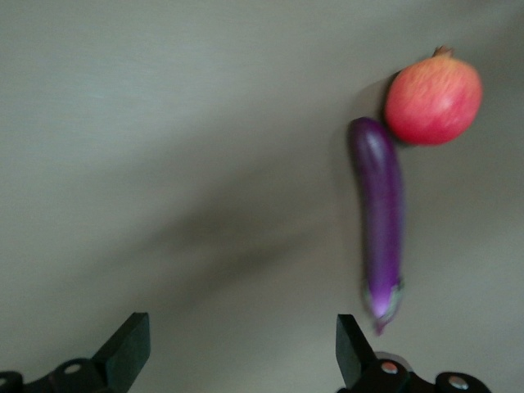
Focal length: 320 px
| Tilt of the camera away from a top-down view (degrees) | 18 |
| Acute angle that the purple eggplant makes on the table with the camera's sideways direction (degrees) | 79 |
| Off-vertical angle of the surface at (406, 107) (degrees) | 28 |
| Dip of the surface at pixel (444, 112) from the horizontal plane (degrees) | 21 |
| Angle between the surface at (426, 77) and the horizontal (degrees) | 51 |
